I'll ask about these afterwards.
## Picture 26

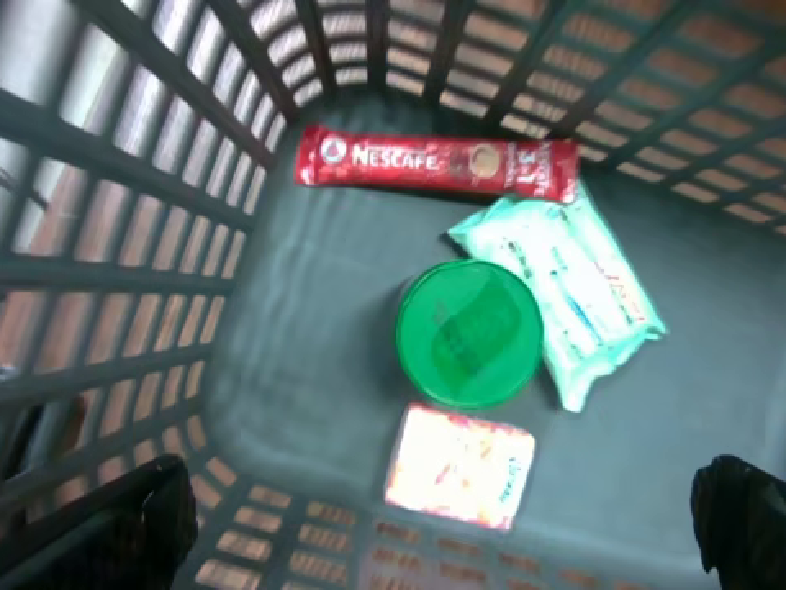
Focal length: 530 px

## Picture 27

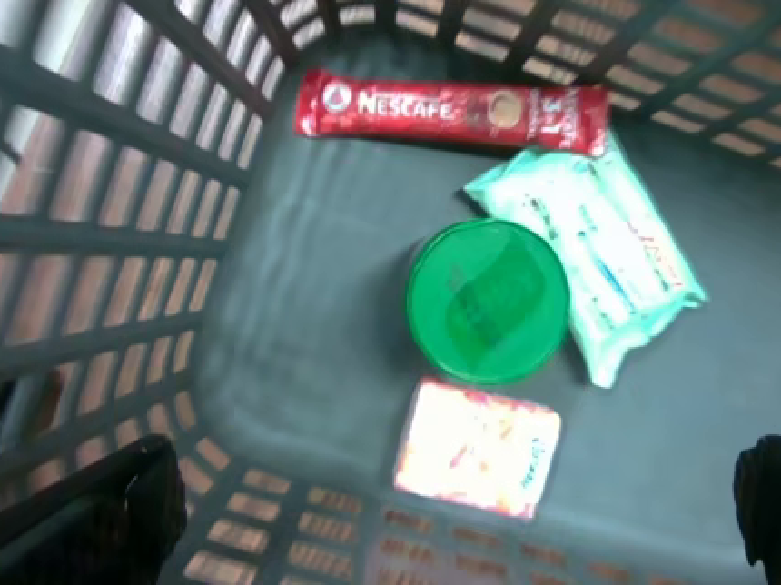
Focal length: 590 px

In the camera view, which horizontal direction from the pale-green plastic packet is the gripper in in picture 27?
left
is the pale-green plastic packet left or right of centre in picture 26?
right
